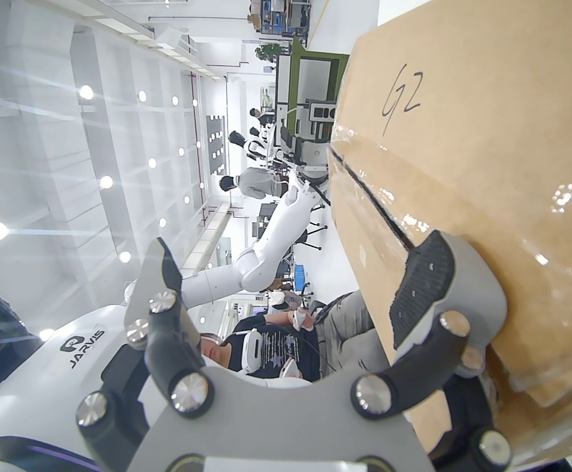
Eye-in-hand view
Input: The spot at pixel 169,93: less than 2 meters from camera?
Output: No
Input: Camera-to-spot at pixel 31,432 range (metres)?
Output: 0.29 meters
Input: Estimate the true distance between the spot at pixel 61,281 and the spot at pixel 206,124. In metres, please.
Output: 4.62 meters
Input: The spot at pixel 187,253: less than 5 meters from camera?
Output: No
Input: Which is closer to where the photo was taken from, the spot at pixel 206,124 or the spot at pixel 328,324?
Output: The spot at pixel 328,324
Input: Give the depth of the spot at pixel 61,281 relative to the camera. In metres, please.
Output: 3.65 meters
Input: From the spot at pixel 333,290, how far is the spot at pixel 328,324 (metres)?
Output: 2.07 meters
